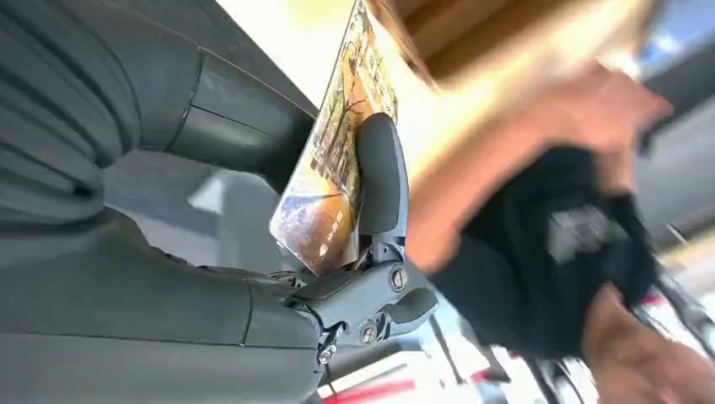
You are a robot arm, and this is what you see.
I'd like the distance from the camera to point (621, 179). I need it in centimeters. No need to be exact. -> 82cm.
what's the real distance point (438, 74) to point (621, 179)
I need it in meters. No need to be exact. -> I get 0.80m.
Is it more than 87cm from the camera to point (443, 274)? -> no
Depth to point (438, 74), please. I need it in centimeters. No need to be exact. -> It's about 23cm away.
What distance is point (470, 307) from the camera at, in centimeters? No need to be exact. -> The depth is 68cm.
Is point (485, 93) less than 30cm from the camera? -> no
